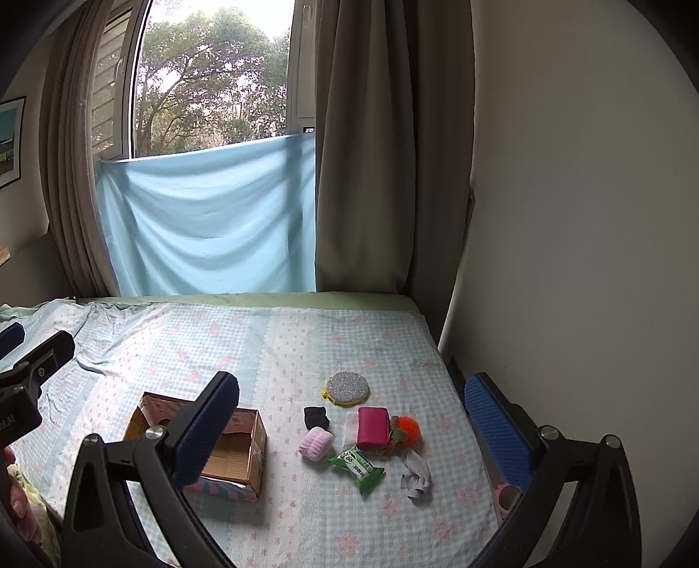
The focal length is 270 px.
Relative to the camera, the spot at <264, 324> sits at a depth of 88.5 cm.
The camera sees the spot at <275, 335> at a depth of 84.3 cm.
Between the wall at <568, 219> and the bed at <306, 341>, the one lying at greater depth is the bed.
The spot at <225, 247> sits 116.5 cm from the camera.
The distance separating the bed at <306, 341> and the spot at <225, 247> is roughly 68.0 cm.
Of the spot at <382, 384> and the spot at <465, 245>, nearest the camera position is the spot at <382, 384>.
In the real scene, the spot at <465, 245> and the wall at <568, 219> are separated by 51.0 cm, point to point.
